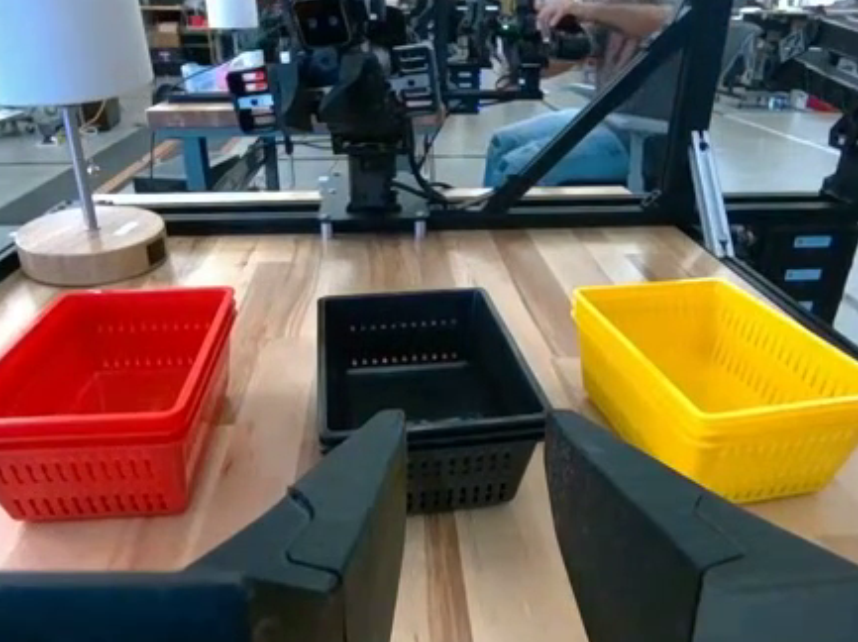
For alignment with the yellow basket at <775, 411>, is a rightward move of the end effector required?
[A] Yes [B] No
A
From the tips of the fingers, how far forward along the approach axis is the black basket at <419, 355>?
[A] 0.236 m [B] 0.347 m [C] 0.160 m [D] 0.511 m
B
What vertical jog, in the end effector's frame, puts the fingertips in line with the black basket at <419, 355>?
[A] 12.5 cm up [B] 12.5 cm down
B
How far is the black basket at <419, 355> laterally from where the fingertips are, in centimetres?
1.8 cm to the left
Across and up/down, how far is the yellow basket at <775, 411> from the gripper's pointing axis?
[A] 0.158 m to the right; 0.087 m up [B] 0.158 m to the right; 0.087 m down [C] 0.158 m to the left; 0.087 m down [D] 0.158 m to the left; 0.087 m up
B
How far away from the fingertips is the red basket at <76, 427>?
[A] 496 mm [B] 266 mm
B
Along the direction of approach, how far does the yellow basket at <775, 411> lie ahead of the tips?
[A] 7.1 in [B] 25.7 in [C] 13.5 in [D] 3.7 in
A
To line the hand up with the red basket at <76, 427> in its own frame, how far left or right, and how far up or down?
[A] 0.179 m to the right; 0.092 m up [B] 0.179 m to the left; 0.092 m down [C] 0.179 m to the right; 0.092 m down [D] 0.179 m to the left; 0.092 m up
B
